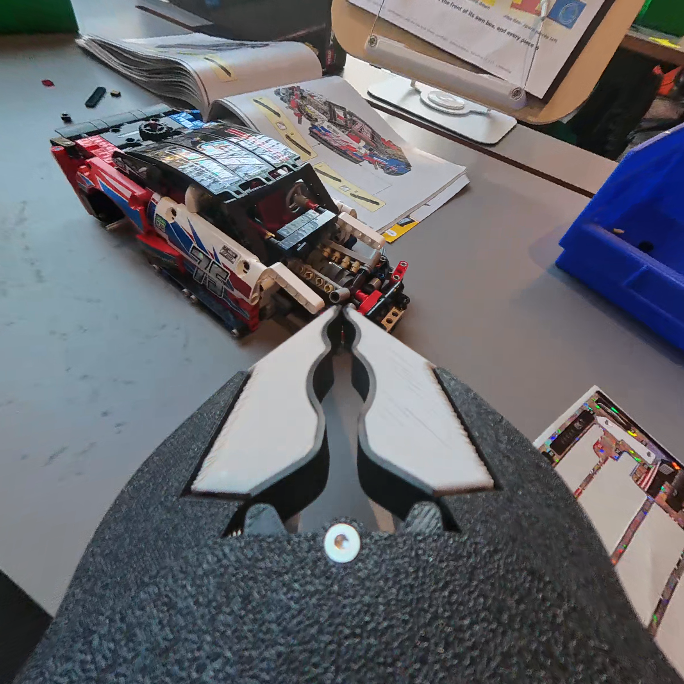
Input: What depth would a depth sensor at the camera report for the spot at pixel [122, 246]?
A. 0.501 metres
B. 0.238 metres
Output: B
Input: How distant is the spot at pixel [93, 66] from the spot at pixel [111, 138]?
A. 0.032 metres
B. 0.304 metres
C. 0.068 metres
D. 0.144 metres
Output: B
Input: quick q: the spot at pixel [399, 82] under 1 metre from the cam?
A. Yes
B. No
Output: A
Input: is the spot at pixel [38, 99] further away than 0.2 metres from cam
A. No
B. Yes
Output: B
